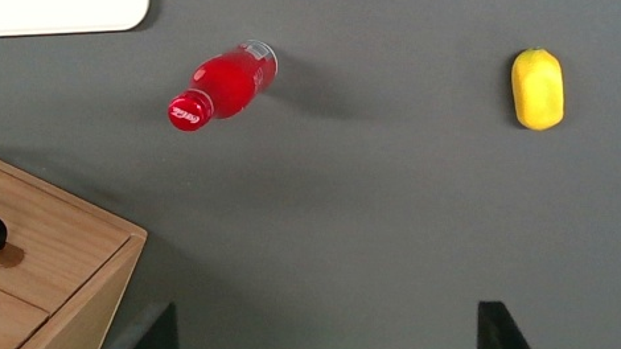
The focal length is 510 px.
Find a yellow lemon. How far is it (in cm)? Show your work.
Pixel: (535, 90)
Endpoints: (538, 49), (538, 130)
Apparent size = 130 - 49 = 81 px
True size: about 7.8 cm
Depth = focal length * true size / apparent size = 510 * 7.8 / 81 = 49.1 cm
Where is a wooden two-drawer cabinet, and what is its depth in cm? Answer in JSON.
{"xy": [4, 282], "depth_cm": 45.6}
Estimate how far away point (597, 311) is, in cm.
61.0
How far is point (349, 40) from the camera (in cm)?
52.1
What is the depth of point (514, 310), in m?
0.62
